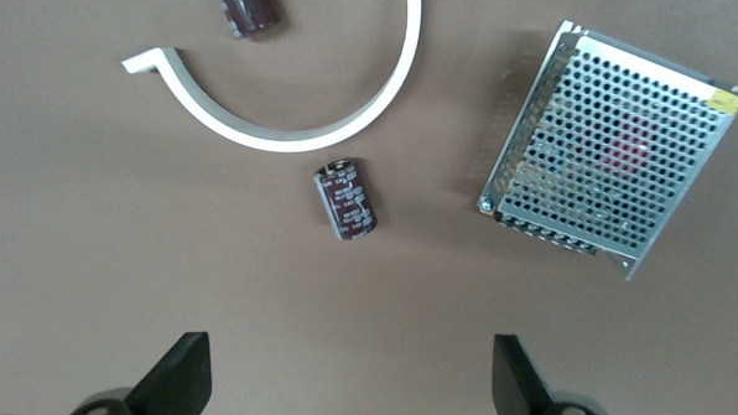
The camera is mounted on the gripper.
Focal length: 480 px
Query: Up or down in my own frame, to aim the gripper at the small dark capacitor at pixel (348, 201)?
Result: up
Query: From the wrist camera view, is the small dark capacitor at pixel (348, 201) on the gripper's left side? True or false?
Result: true
